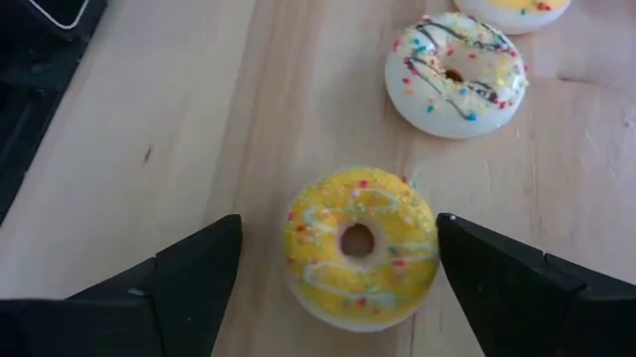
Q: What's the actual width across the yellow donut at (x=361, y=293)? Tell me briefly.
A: It measures about 0.044 m.
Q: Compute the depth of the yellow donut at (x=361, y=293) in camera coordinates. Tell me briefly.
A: About 0.090 m from the camera.
